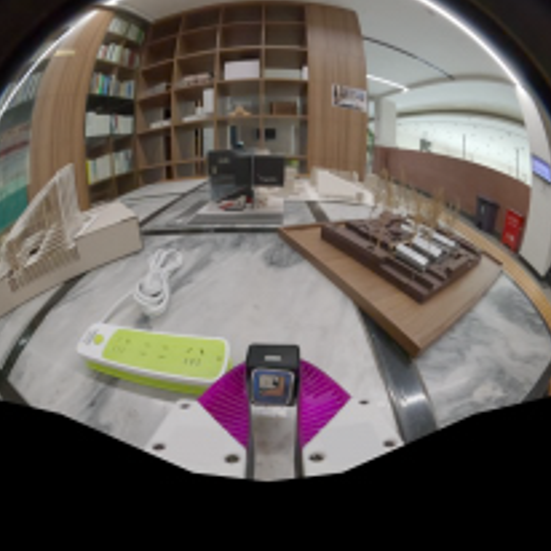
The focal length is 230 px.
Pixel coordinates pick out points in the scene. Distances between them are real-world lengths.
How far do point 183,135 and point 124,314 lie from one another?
3.077 metres

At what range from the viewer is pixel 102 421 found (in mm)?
150

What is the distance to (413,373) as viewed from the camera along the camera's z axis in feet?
0.734

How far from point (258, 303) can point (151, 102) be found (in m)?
3.364

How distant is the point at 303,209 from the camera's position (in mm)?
790

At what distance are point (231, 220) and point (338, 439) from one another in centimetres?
64.4

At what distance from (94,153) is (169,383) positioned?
286.7cm

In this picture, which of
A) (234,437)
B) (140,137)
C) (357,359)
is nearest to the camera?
(234,437)

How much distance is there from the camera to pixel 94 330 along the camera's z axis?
0.743 feet

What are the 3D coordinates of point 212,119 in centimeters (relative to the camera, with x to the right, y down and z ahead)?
(-70.0, -177.0, 214.6)

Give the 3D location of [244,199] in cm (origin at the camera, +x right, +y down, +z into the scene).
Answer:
(-10.8, -27.1, 79.9)

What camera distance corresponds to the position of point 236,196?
31.87 inches

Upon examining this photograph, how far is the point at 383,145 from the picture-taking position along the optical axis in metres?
5.571

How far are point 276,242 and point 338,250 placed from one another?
14.3cm

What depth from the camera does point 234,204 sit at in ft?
2.480

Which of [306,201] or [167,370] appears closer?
[167,370]

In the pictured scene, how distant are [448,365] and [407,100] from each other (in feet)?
25.446

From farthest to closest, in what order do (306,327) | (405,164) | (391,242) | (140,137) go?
(405,164)
(140,137)
(391,242)
(306,327)

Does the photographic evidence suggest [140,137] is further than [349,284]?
Yes

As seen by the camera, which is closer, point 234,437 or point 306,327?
point 234,437

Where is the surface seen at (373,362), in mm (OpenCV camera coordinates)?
(116, 103, 246)

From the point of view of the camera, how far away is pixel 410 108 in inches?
180.32

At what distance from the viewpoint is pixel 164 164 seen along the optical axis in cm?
243.0
